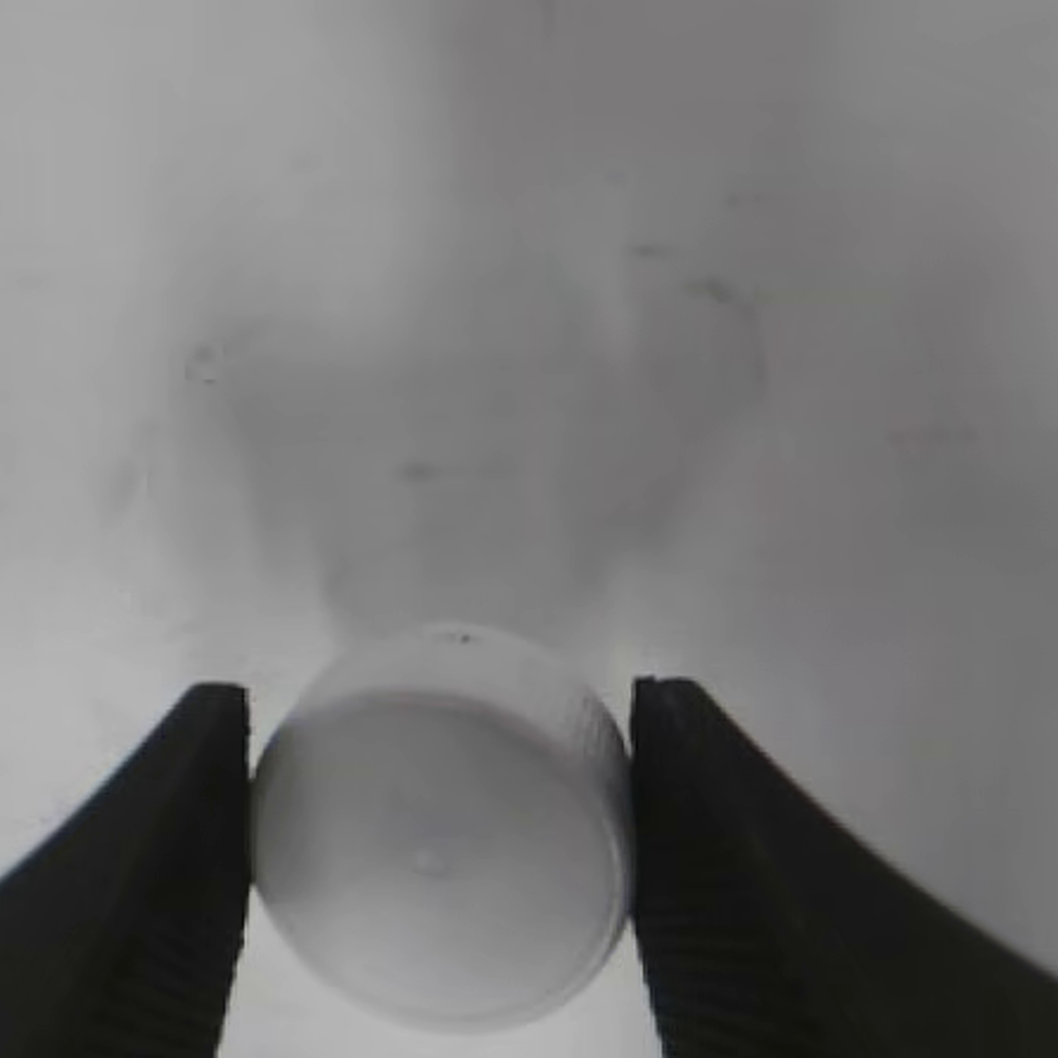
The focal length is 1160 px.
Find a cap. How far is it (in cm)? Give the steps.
Position in the image: (440, 843)
Edges: (442, 629), (442, 1028)
Size in the image = 1028 − 629 = 399 px
Actual size ≈ 4.0 cm
Depth = focal length × actual size ÷ size in the image = 1160 × 4.0 ÷ 399 = 11.6 cm
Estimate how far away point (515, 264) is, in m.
0.130
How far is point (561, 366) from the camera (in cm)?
13.3
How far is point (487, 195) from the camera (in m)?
0.129
